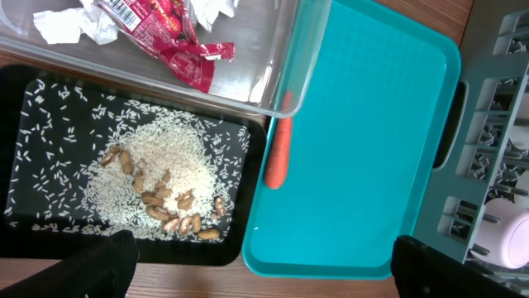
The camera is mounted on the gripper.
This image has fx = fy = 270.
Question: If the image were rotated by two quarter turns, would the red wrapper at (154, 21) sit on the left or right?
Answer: right

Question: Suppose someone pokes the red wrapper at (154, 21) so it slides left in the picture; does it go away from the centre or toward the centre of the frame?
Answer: away from the centre

